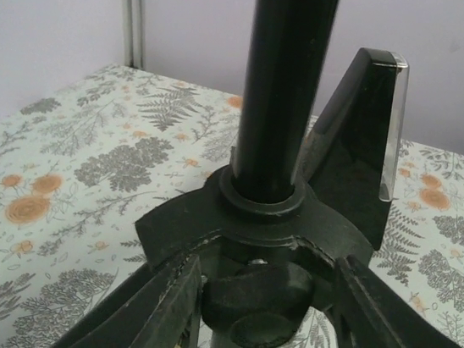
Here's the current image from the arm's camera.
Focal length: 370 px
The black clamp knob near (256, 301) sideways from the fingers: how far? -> 0.3 cm left
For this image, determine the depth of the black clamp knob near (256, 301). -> 8.4 cm
